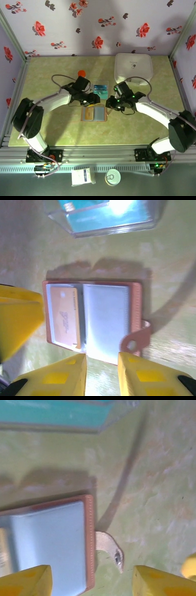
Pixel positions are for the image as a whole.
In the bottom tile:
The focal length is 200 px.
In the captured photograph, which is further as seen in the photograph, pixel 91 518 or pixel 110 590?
pixel 110 590

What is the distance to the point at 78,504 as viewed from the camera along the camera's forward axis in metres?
0.170

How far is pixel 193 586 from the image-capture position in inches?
2.77

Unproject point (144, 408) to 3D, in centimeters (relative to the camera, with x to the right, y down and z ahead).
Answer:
(4.8, -9.3, 20.8)

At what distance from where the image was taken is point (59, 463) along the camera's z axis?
16.0 cm

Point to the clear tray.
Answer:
(119,411)

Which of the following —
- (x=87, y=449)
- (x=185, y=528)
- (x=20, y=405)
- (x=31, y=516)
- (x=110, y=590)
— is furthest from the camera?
(x=185, y=528)

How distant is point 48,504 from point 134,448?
0.364ft

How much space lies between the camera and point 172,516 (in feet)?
0.965

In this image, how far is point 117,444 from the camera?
7.70 inches

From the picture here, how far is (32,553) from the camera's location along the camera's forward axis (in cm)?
14.8

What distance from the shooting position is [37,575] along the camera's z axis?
77 millimetres

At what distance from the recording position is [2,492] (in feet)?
0.449

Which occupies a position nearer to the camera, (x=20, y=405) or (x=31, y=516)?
(x=20, y=405)

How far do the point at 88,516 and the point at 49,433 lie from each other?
0.080 m

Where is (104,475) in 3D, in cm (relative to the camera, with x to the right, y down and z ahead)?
(0.6, -2.2, 19.4)

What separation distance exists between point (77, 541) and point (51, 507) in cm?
3.9

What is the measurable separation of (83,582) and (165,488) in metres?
0.160
